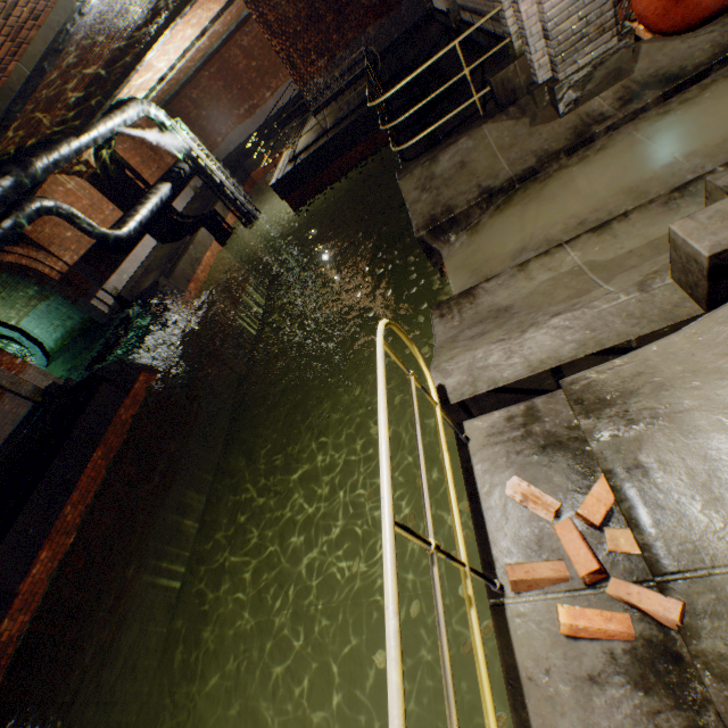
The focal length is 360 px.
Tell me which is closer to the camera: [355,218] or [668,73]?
[668,73]

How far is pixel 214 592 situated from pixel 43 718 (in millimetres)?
3592

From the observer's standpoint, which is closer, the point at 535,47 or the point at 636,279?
the point at 636,279

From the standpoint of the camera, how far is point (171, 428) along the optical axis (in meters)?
11.5

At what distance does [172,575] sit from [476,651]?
36.2 feet

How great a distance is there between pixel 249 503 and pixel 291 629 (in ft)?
12.9

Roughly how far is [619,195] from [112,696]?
12.8m

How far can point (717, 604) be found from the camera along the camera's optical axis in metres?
1.58

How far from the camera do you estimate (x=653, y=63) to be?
4.40 m

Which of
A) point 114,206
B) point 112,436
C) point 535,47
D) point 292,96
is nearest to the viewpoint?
point 535,47

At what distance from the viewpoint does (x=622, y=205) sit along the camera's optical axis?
11.9ft

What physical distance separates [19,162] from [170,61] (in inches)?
278

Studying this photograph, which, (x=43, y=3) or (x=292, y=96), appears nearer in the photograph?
(x=43, y=3)

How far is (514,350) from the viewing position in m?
2.75

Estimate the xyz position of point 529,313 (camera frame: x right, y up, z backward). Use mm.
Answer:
(1423, 435, -3129)

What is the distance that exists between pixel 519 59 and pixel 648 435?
534 centimetres

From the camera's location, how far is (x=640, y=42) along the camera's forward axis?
461cm

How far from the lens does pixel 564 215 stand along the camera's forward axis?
400cm

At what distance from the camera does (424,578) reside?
7.43 meters

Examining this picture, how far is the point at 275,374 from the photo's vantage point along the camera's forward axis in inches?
592

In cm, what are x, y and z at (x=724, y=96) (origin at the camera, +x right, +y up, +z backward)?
(367, 273, -371)

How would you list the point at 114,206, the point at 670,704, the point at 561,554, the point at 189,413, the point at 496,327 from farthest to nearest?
the point at 114,206 > the point at 189,413 > the point at 496,327 > the point at 561,554 > the point at 670,704

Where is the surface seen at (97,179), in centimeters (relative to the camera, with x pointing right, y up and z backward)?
(-1112, 770, -1517)
